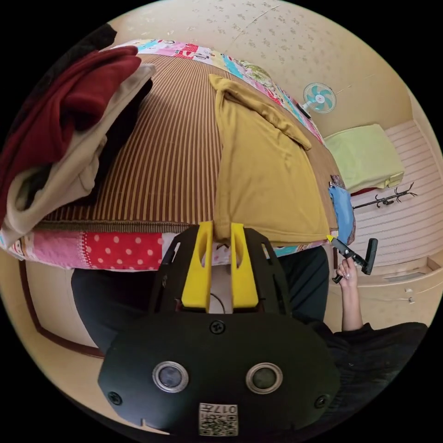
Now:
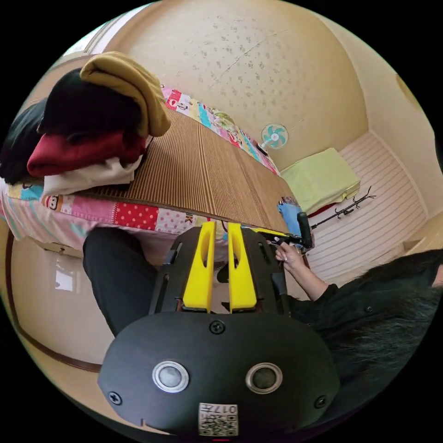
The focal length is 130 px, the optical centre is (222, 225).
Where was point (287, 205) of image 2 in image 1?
[338, 188]
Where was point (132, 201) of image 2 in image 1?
[107, 227]
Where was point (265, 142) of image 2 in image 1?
[307, 103]
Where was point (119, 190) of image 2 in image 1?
[85, 206]
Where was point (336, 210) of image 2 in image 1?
[377, 197]
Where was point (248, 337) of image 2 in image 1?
on the gripper
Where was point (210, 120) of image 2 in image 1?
[240, 71]
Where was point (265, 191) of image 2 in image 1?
[317, 168]
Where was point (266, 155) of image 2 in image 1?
[309, 118]
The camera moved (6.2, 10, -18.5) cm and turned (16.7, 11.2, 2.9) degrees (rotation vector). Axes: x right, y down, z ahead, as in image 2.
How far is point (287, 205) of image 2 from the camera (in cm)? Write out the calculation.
Same point in image 1: (338, 188)
Lens distortion: too large to triangulate
Depth by eye ≈ 92.0 cm
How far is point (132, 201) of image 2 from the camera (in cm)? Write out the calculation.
Same point in image 1: (107, 227)
Lens distortion: too large to triangulate
Depth by eye ≈ 27.0 cm
